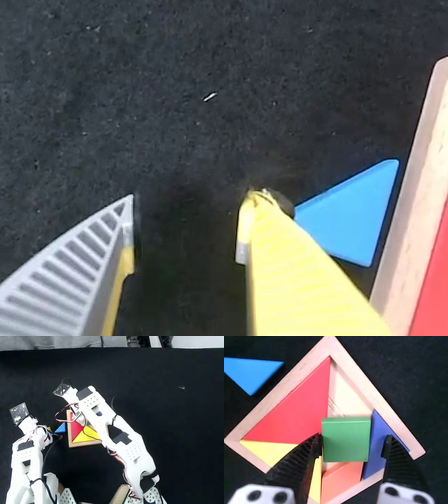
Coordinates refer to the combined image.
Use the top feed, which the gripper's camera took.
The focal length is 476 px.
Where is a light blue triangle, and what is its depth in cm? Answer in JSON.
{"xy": [348, 206], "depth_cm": 14.3}
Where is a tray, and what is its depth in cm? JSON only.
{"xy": [415, 197], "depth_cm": 14.5}
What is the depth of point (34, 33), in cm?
14.3
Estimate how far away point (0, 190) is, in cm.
13.9
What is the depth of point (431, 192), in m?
0.14
